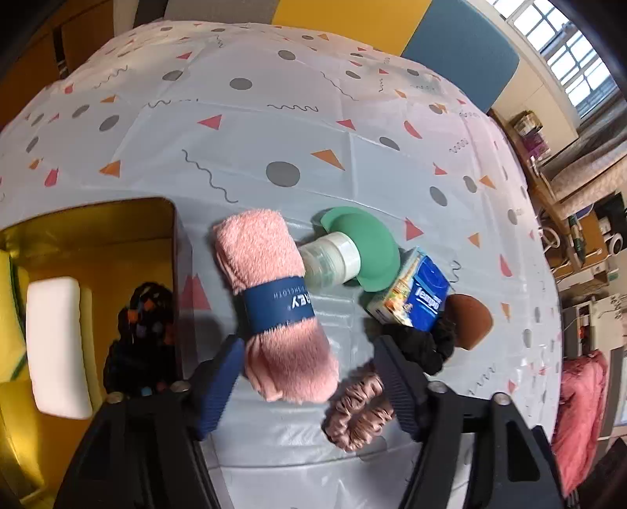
Q1. Am I right that the point at column 303, row 138 is closer to the camera than the point at column 443, row 442, or not? (Y/N)
A1. N.

Q2. What's the distance from my viewpoint to the point at column 481, row 247? (Unit: centimetres) Number only.
A2. 27.1

Q3. distance camera the point at column 319, row 278
(Unit: centimetres) Number only.
A3. 15.6

Q4. What's the range from the camera to the point at column 230, row 94? (Unit: centimetres) Number only.
A4. 22.5

Q5. Where along the depth axis is the point at column 281, row 365, counting from the camera? (Unit: centimetres) Number only.
A5. 12.6

